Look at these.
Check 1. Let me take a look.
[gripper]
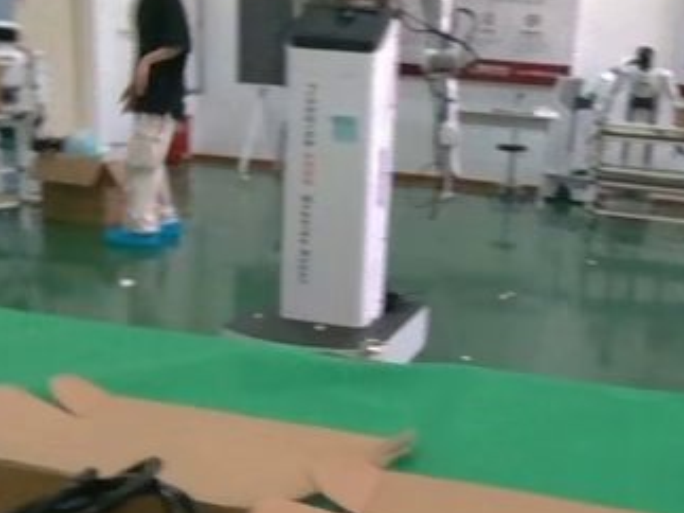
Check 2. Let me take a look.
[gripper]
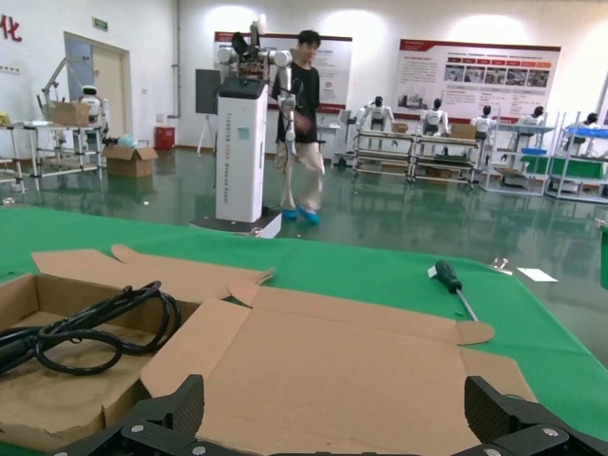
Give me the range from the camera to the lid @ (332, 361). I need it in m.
0.36 m
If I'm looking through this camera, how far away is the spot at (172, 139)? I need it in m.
6.88 m
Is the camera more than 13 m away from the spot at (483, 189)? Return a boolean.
False
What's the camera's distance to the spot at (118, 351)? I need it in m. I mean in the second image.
0.38 m
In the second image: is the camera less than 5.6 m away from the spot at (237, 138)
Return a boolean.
True
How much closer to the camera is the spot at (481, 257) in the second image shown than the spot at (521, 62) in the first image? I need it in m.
3.41 m
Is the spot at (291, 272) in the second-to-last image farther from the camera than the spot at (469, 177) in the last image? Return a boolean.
False
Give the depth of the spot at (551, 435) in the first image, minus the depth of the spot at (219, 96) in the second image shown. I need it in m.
-1.75 m
